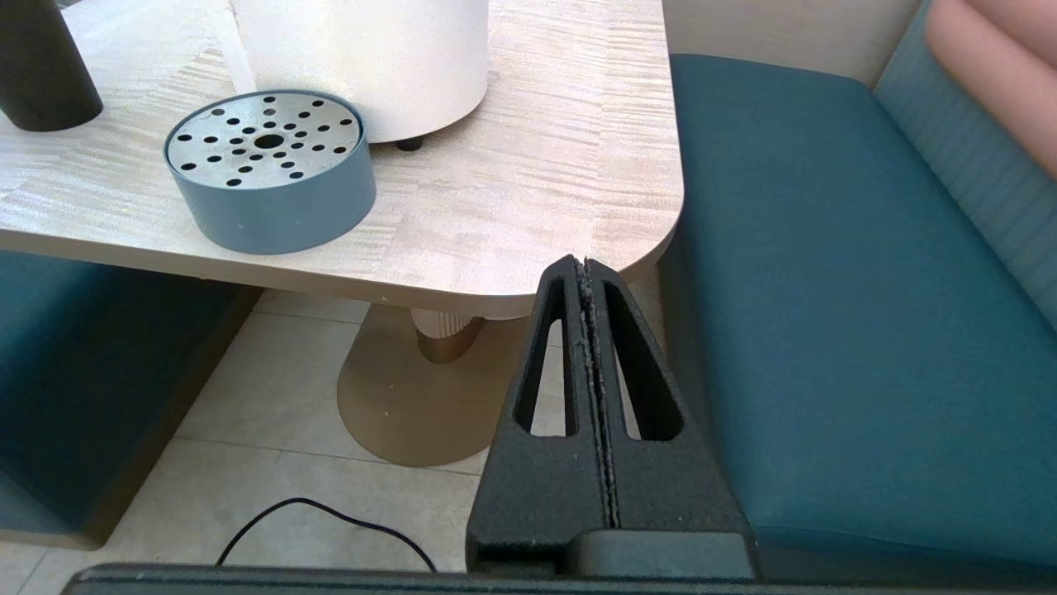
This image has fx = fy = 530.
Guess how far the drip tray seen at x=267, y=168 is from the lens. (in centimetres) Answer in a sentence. In this image, the depth of the drip tray seen at x=267, y=168 is roughly 31.9 centimetres.
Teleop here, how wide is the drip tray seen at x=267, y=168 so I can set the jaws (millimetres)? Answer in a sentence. The real width of the drip tray seen at x=267, y=168 is roughly 111 millimetres.
